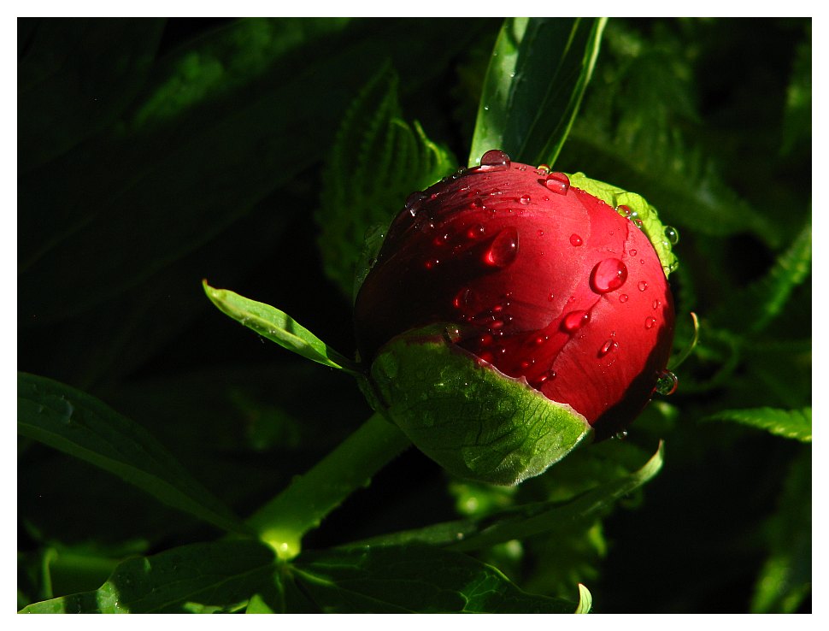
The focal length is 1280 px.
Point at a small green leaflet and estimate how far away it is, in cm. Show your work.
Pixel: (373, 175)
Edges: (333, 280), (396, 74)
Size in the image = √((396 − 333)² + (280 − 74)²) = 215 px
Actual size ≈ 3.2 cm
Depth = focal length × actual size ÷ size in the image = 1280 × 3.2 ÷ 215 = 19.1 cm
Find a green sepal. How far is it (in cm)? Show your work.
Pixel: (471, 410)
Edges: (373, 362), (563, 457)
Size in the image = √((563 − 373)² + (457 − 362)²) = 212 px
Actual size ≈ 2.5 cm
Depth = focal length × actual size ÷ size in the image = 1280 × 2.5 ÷ 212 = 15.1 cm
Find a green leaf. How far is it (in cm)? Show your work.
Pixel: (527, 516)
Edges: (355, 544), (658, 472)
Size in the image = √((658 − 355)² + (544 − 472)²) = 311 px
Actual size ≈ 4.2 cm
Depth = focal length × actual size ÷ size in the image = 1280 × 4.2 ÷ 311 = 17.3 cm
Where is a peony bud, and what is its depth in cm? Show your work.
Pixel: (514, 317)
Edges: (390, 417), (647, 207)
Size in the image = √((647 − 390)² + (417 − 207)²) = 332 px
Actual size ≈ 3.8 cm
Depth = focal length × actual size ÷ size in the image = 1280 × 3.8 ÷ 332 = 14.7 cm
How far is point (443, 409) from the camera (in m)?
0.149
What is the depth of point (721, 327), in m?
0.228
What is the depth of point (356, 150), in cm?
19.0
